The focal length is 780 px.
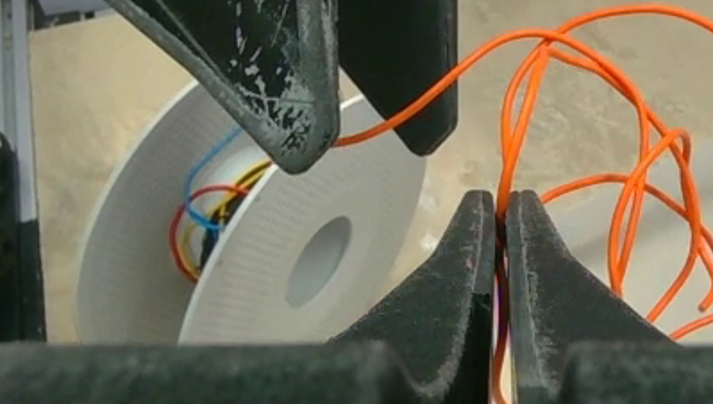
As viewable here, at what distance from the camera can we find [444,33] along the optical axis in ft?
0.612

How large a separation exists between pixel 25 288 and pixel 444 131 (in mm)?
433

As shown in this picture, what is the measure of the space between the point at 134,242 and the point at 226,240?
0.244 feet

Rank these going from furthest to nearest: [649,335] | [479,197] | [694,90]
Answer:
[694,90]
[479,197]
[649,335]

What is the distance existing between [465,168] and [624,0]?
0.252 meters

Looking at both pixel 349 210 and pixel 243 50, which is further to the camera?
pixel 349 210

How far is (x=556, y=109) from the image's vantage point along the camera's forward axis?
0.610m

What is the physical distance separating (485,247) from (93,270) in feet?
0.993

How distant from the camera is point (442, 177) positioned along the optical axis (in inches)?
22.84

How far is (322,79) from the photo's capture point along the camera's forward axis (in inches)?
5.59

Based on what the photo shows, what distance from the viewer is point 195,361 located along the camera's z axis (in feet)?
0.120

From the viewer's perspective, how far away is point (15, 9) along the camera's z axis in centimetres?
72.5

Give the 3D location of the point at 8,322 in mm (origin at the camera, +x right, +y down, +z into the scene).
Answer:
(-209, 72, 534)

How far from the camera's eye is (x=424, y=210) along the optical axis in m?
0.562

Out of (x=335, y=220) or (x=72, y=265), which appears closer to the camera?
(x=335, y=220)

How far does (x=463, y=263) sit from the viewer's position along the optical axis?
104mm

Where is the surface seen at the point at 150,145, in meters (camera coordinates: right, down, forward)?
(-0.090, -0.026, 0.372)

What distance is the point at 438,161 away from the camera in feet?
1.930

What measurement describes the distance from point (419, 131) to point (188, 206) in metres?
0.229

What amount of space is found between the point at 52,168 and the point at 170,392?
0.620 m

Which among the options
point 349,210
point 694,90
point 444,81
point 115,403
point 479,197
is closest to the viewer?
point 115,403

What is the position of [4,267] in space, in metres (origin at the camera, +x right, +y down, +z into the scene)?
(-0.220, 0.039, 0.552)

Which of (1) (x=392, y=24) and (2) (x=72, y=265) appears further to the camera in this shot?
(2) (x=72, y=265)
